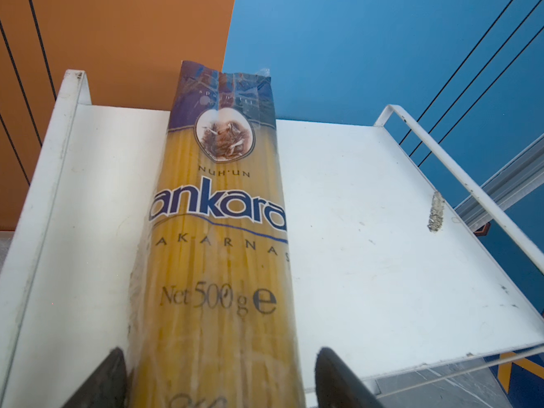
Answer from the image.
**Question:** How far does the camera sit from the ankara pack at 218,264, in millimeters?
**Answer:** 111 mm.

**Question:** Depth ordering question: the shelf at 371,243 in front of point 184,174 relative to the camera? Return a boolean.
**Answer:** False

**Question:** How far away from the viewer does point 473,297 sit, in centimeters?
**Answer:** 19.9 cm.

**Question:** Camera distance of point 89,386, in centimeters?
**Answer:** 6.7 cm.

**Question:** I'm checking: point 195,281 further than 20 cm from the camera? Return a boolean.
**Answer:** False

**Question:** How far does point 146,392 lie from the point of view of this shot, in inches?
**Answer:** 3.0 in.

